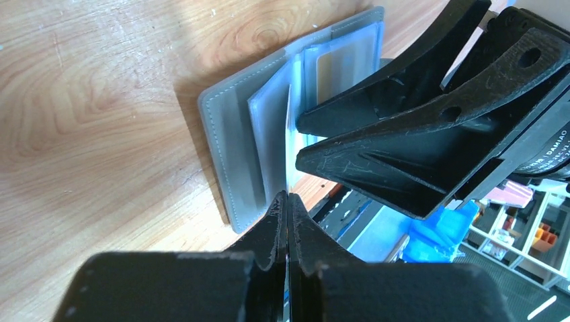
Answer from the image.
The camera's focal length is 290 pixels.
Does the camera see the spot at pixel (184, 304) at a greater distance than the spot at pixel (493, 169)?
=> nope
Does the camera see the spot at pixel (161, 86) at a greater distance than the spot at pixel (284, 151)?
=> nope
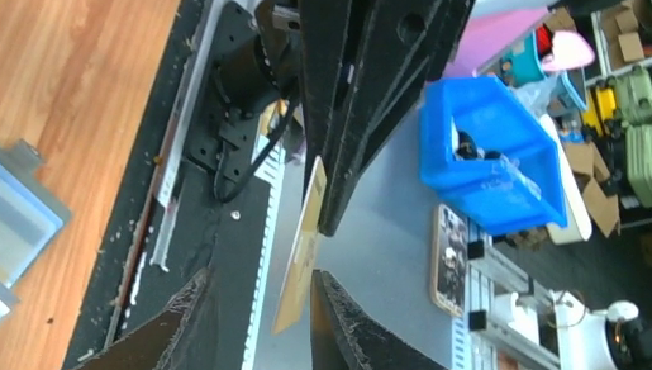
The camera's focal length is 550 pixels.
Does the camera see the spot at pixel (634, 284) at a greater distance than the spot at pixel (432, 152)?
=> yep
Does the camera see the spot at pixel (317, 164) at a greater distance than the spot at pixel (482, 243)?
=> nope
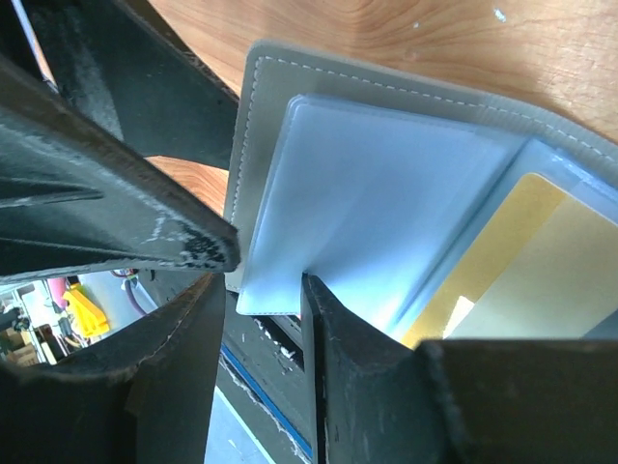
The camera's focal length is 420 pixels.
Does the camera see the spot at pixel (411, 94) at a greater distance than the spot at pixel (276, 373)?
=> nope
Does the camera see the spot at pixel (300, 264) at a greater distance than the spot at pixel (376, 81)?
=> yep
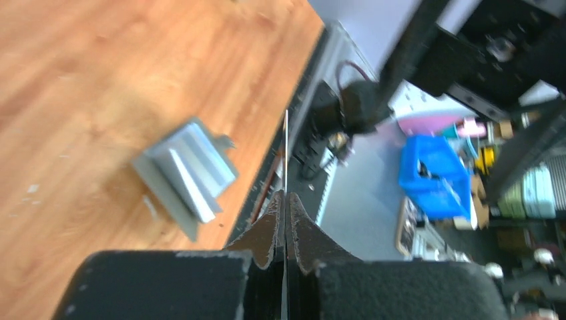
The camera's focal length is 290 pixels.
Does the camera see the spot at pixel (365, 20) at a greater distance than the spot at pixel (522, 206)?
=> nope
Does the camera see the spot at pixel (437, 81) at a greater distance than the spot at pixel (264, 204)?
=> nope
